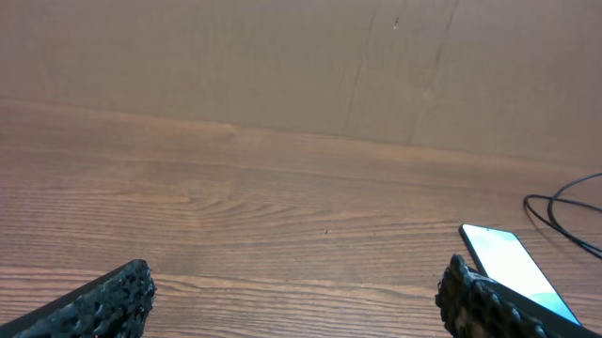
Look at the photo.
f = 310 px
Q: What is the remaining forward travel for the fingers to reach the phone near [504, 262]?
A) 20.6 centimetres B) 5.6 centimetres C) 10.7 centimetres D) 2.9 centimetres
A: A
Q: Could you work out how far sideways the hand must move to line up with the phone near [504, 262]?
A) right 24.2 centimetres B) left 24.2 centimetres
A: A
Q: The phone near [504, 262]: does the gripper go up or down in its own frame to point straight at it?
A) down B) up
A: A
